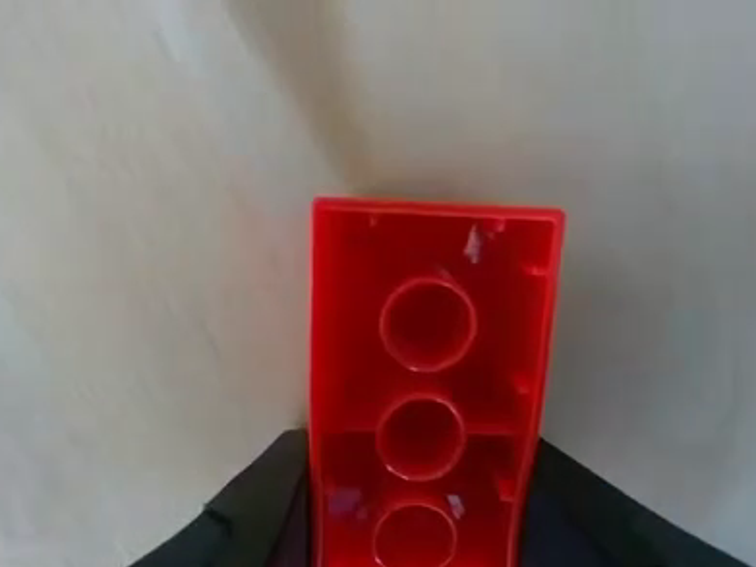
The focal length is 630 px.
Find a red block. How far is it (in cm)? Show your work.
Location: (436, 271)
Opposite edges: (310, 417), (538, 425)
Apparent span = sqrt((538 - 310)^2 + (425 - 417)^2) = 228 px
Real span ≈ 3.0 cm
Depth = focal length * real span / apparent span = 630 * 3.0 / 228 = 8.3 cm
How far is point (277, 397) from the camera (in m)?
0.108
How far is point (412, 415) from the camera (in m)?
0.085
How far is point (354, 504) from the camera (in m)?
0.088
